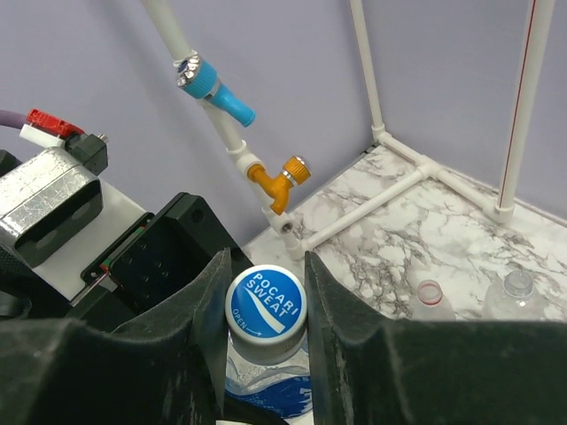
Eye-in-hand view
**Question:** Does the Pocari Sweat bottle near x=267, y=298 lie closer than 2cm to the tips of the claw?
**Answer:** no

